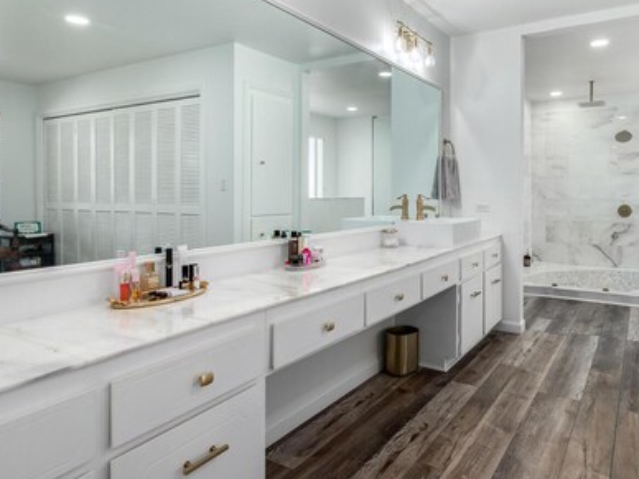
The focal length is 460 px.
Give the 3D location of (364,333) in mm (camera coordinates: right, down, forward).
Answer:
(292, 551, 2765)

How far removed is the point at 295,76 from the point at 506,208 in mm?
2076

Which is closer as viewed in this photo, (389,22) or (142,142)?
(142,142)

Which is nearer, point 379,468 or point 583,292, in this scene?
point 379,468

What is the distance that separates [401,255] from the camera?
2492mm

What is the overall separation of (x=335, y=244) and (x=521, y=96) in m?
2.00

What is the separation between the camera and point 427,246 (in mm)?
2826

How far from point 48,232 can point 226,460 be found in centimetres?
81

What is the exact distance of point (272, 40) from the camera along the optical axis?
2017 mm

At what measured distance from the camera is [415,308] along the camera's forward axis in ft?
9.67

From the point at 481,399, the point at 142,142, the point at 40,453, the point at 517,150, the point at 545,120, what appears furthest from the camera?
the point at 545,120

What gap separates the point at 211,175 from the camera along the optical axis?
182 cm

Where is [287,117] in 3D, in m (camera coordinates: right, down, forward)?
(-0.14, -0.58, 2.17)

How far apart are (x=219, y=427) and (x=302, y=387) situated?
1.04 m

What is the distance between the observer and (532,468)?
1825 millimetres

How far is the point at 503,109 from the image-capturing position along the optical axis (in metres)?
3.34

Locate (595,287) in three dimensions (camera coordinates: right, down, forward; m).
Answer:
(3.05, 0.53, 4.65)

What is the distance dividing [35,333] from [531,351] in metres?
2.88

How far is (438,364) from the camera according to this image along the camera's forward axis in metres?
2.86

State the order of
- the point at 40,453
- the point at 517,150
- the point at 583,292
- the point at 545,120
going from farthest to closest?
the point at 545,120 > the point at 583,292 > the point at 517,150 > the point at 40,453

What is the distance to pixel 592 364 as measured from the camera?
2785mm

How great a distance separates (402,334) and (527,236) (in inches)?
155

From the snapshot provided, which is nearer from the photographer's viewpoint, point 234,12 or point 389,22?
point 234,12
